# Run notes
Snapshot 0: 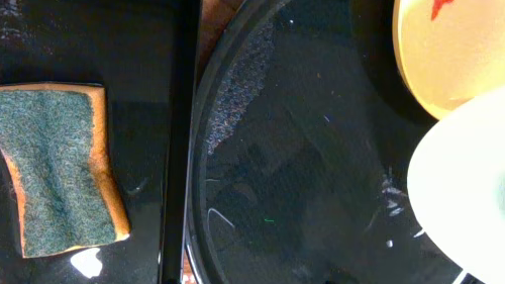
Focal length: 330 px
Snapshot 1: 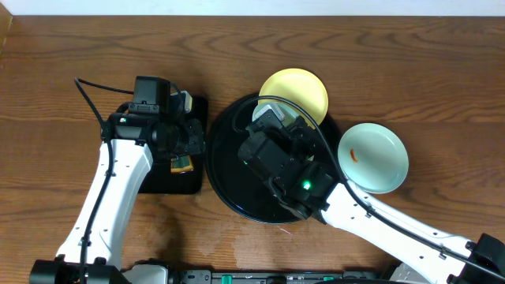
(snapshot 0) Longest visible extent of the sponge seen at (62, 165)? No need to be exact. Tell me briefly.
My estimate is 9 centimetres.
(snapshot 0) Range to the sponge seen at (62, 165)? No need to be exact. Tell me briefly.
Approximately 17 centimetres.
